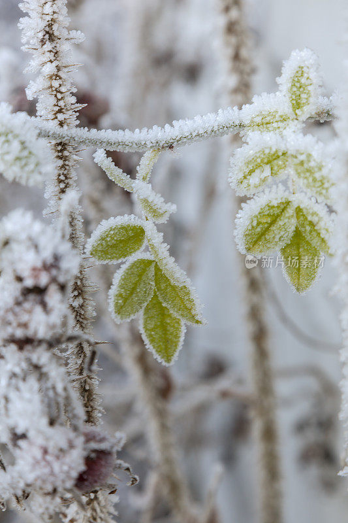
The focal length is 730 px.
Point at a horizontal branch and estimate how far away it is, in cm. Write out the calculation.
Pixel: (158, 135)
Edges: (40, 135), (330, 117)
Apparent span = sqrt((330 - 40)^2 + (135 - 117)^2) = 291 px
Real span ≈ 9.0 cm
Distance = focal length * real span / apparent span = 730 * 9.0 / 291 = 22.6 cm
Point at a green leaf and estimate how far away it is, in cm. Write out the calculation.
Pixel: (162, 331)
Edges: (155, 291), (171, 363)
Apparent span = sqrt((171 - 155)^2 + (363 - 291)^2) = 74 px
Real span ≈ 2.4 cm
Distance = focal length * real span / apparent span = 730 * 2.4 / 74 = 23.7 cm
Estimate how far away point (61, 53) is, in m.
0.227
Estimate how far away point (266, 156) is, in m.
0.227
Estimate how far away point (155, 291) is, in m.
0.244
